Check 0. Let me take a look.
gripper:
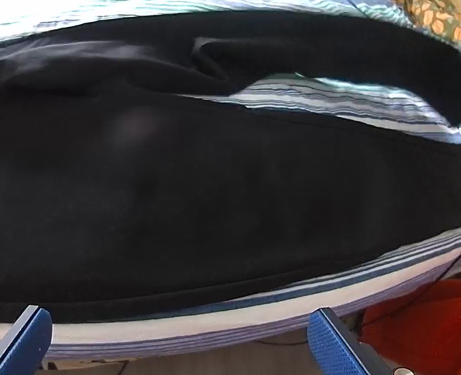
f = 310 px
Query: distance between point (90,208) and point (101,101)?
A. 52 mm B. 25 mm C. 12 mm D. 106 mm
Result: D
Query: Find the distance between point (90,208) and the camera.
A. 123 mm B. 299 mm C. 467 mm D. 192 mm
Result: D
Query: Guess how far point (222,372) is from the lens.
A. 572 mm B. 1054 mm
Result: A
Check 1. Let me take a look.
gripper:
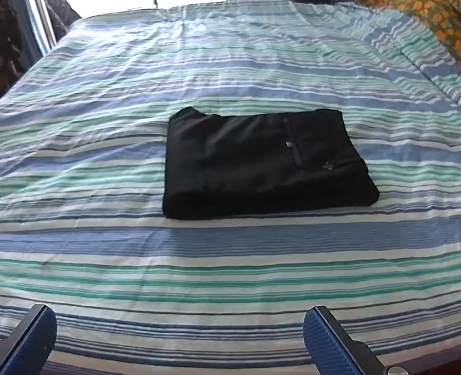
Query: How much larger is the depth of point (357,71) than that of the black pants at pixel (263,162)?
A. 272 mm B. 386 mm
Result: B
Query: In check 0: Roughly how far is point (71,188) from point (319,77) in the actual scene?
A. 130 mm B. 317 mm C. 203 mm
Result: B
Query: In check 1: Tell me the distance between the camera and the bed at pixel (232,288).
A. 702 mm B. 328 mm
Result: B
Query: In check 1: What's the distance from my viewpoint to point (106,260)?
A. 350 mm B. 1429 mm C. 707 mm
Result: A
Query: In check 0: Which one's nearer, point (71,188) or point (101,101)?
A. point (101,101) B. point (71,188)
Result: B
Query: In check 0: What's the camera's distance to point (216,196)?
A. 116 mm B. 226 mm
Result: B
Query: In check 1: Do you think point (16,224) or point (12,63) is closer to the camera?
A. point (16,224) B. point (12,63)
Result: A
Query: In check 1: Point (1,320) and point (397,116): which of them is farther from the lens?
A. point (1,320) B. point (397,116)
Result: B
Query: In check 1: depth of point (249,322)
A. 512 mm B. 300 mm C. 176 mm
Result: B
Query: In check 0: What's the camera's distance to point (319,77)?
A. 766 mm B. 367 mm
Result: B
